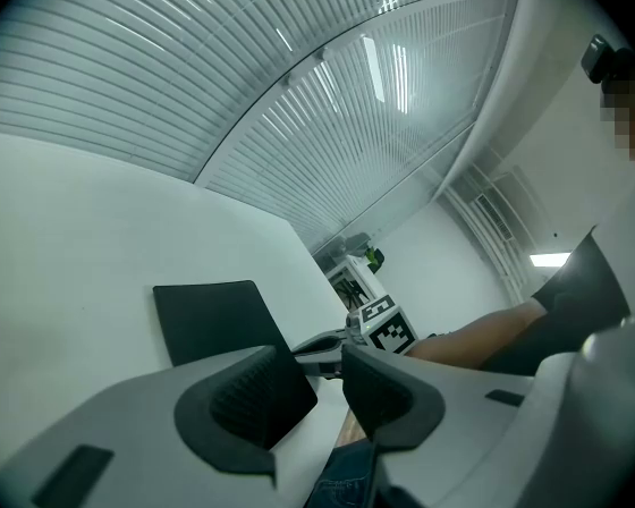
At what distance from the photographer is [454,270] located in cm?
350.3

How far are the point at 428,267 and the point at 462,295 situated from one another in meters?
1.224

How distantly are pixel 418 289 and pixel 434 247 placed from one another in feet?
3.419

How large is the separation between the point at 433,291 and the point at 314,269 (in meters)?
4.077

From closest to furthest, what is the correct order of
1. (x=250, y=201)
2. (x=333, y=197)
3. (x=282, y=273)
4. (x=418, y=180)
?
(x=282, y=273) → (x=250, y=201) → (x=333, y=197) → (x=418, y=180)

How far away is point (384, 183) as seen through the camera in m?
1.284

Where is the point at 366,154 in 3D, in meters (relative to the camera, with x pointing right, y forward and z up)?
(0.252, 0.801, 0.508)

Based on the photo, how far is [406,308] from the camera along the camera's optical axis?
3.604m

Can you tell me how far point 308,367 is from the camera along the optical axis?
0.710 ft

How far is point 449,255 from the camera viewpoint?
11.566 ft

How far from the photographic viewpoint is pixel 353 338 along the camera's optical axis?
0.229 meters

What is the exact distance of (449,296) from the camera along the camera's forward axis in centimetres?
348.8

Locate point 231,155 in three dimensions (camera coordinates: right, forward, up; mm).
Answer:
(-219, 388, 260)

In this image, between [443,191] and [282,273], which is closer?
[282,273]

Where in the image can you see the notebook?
(213, 318)

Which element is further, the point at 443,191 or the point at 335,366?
the point at 443,191

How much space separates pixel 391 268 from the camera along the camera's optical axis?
12.075ft

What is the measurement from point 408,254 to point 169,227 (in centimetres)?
411.6
